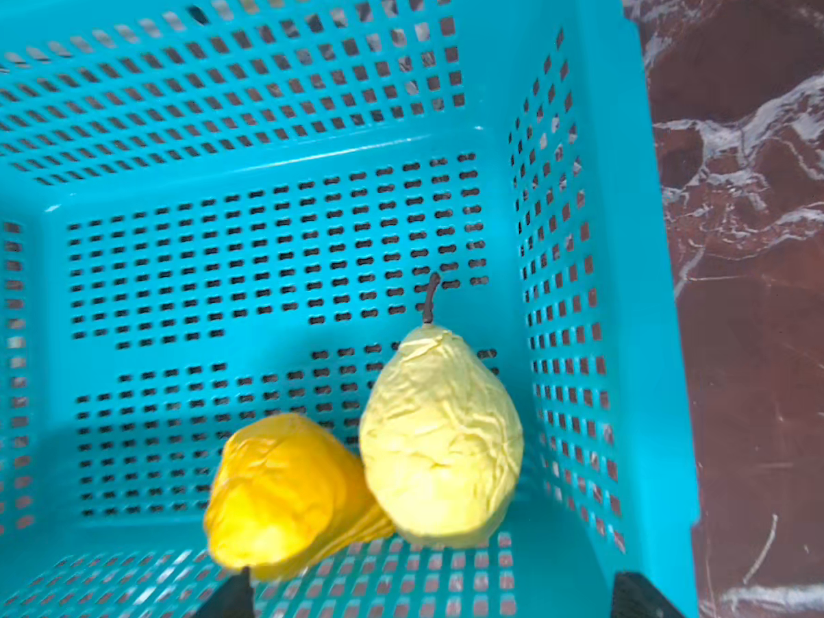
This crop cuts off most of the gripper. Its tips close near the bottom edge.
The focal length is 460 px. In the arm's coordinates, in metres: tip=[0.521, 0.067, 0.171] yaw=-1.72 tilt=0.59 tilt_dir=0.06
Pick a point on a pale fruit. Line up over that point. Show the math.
Pale fruit: pixel (439, 436)
Going straight down, the gripper lands at: (463, 503)
Error right in the picture ≈ -0.009 m
Error up in the picture ≈ 0.024 m
Picture right, in the arm's axes = (cos(yaw), sin(yaw)) = (cos(-1.72), sin(-1.72)) = (-0.149, -0.989)
Picture up, in the arm's axes = (-sin(yaw), cos(yaw)) = (0.989, -0.149)
Move = error right × picture right + error up × picture up = -0.009 × (-0.149, -0.989) + 0.024 × (0.989, -0.149) = (0.025, 0.005) m
New position = tip + move = (0.521, 0.067) + (0.025, 0.005) = (0.546, 0.072) m
Length of the move = √(0.025² + 0.005²) = 0.025 m
Lined up before the move (within 0.02 m)? 0.025 ≥ 0.02, so no
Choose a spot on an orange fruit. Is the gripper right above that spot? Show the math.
Orange fruit: pixel (283, 492)
Going straight down, the gripper lands at: (463, 503)
Error right in the picture ≈ -0.073 m
Error up in the picture ≈ 0.000 m
Picture right, in the arm's axes = (cos(yaw), sin(yaw)) = (cos(-1.72), sin(-1.72)) = (-0.149, -0.989)
Picture up, in the arm's axes = (-sin(yaw), cos(yaw)) = (0.989, -0.149)
Move = error right × picture right + error up × picture up = -0.073 × (-0.149, -0.989) + 0.000 × (0.989, -0.149) = (0.011, 0.072) m
New position = tip + move = (0.521, 0.067) + (0.011, 0.072) = (0.532, 0.139) m
Length of the move = √(0.011² + 0.072²) = 0.073 m
Lined up (within 0.02 m)? 0.073 ≥ 0.02, so no
